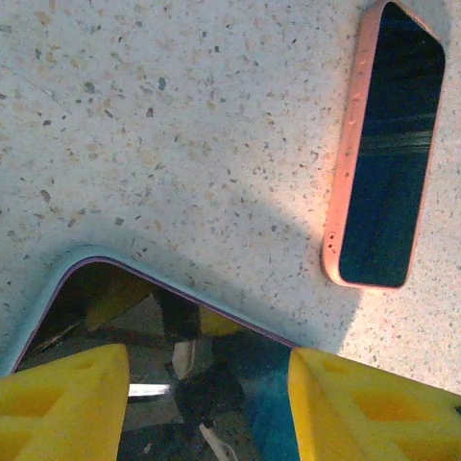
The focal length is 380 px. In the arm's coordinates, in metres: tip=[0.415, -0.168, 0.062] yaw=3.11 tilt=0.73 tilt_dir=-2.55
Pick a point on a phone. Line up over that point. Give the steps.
Phone: at (135, 307)
Spot straight below the gripper: (140, 326)
Offset right in the image ≈ -0.001 m
Offset up in the image ≈ 0.007 m
Image right, in the arm's axes = (cos(yaw), sin(yaw)) = (cos(3.11), sin(3.11)) = (-1.000, 0.032)
Image up, in the arm's axes = (-sin(yaw), cos(yaw)) = (-0.032, -1.000)
Move = offset right * image right + offset up * image up = -0.001 * (-1.000, 0.032) + 0.007 * (-0.032, -1.000) = (0.001, -0.007) m
New position = tip + move = (0.415, -0.168) + (0.001, -0.007) = (0.416, -0.175) m
Distance to move = sqrt(0.001^2 + (-0.007)^2) = 0.007 m
Already lined up (within 0.02 m)? 0.007 < 0.02, so yes
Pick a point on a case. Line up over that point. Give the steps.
Case: at (385, 154)
Spot straight below the gripper: (140, 326)
Offset right in the image ≈ 0.141 m
Offset up in the image ≈ 0.067 m
Image right, in the arm's axes = (cos(yaw), sin(yaw)) = (cos(3.11), sin(3.11)) = (-1.000, 0.032)
Image up, in the arm's axes = (-sin(yaw), cos(yaw)) = (-0.032, -1.000)
Move = offset right * image right + offset up * image up = 0.141 * (-1.000, 0.032) + 0.067 * (-0.032, -1.000) = (-0.143, -0.062) m
New position = tip + move = (0.415, -0.168) + (-0.143, -0.062) = (0.272, -0.230) m
Distance to move = sqrt((-0.143)^2 + (-0.062)^2) = 0.156 m
Already lined up (within 0.02 m)? 0.156 >= 0.02, so no
